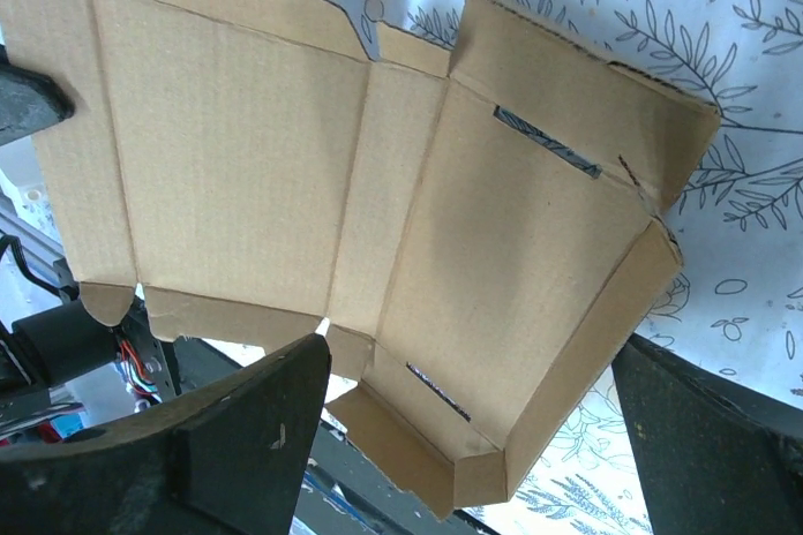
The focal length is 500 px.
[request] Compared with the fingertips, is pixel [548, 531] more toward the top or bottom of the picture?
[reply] bottom
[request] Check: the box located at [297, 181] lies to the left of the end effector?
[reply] yes
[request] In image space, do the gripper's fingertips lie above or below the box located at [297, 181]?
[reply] below
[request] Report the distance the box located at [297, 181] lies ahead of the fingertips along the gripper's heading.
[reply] ~0.067 meters
